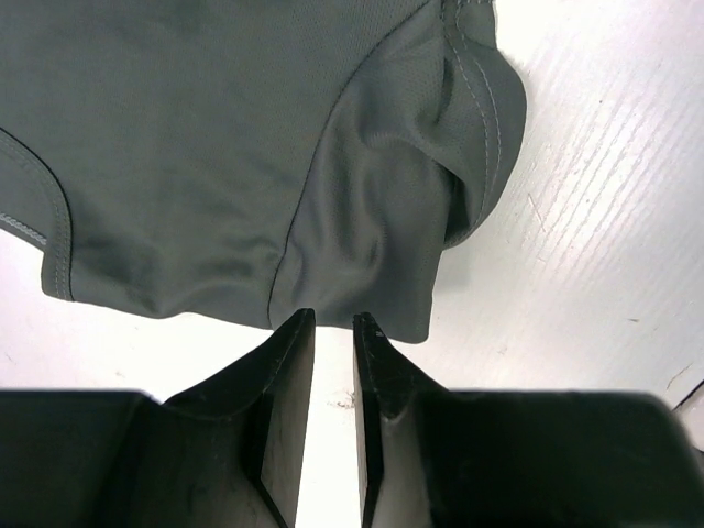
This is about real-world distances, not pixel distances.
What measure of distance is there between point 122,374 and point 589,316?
28.0 centimetres

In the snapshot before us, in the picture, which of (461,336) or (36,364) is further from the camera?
(36,364)

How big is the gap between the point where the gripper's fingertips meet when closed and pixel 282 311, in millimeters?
75

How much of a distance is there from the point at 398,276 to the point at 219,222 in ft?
0.296

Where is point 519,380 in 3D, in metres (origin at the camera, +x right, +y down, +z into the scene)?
(0.085, 0.054, 0.212)

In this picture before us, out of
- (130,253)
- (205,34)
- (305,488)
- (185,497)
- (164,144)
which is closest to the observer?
(185,497)

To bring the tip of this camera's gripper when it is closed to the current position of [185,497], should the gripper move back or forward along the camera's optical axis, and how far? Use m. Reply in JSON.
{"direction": "back", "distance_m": 0.104}

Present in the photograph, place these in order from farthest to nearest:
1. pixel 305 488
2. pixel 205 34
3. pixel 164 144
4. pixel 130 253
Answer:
pixel 305 488, pixel 130 253, pixel 164 144, pixel 205 34

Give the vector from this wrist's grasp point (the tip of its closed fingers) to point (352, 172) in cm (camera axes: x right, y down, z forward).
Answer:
(0.8, -5.8, 3.0)

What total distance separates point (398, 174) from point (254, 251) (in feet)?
0.265

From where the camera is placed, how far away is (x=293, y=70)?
0.550 feet

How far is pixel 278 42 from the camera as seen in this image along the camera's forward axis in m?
0.165

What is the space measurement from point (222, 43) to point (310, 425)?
8.25 inches

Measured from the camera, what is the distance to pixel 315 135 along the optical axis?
0.177 metres

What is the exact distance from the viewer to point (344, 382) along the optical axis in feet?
0.790

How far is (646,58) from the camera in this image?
0.465ft

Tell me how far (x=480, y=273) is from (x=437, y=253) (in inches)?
1.01

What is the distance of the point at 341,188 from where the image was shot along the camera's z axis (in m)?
0.183

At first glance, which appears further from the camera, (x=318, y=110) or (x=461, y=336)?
(x=461, y=336)

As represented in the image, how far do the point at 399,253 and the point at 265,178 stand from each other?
0.068 m

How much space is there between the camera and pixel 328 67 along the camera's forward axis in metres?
0.164

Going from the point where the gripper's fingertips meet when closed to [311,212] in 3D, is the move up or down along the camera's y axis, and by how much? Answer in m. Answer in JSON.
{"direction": "up", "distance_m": 0.043}

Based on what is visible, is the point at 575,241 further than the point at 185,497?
Yes

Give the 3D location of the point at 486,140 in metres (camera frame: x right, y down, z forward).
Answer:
(0.052, -0.048, 0.158)

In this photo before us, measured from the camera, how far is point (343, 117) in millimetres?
170

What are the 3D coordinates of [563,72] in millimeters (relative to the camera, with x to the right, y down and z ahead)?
(76, -70, 149)

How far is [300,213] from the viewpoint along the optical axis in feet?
0.640
